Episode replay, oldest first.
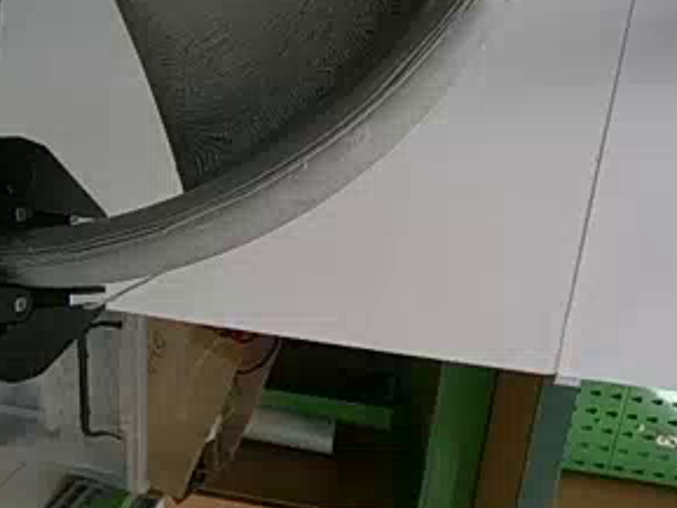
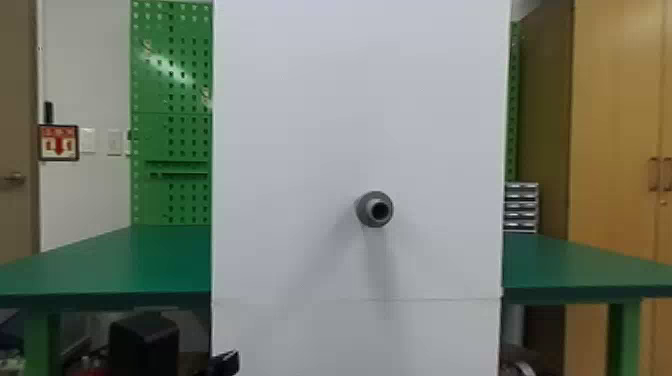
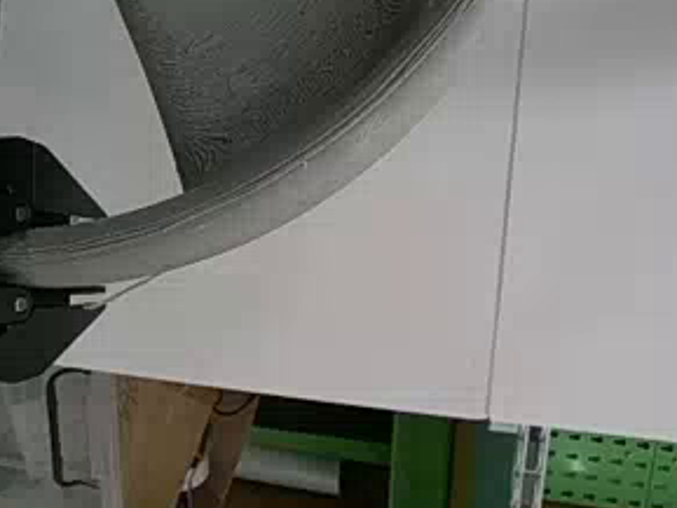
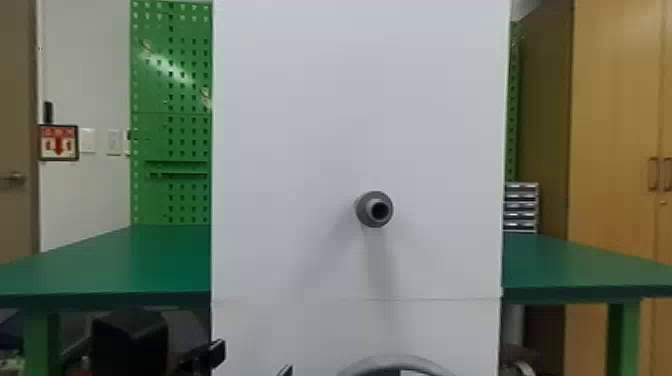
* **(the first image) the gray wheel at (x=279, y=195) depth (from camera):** 11.2cm
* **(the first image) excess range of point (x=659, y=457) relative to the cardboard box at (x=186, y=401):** 51.4cm
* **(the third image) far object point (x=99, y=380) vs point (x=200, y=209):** Point (x=99, y=380)
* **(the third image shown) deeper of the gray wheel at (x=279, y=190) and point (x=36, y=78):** Point (x=36, y=78)
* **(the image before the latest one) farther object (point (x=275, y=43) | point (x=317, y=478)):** Point (x=317, y=478)
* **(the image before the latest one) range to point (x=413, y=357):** 35.7cm
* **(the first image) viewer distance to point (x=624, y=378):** 40.7cm
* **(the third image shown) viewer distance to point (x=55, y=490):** 79.3cm
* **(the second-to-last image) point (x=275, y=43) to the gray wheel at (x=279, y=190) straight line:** 4.8cm
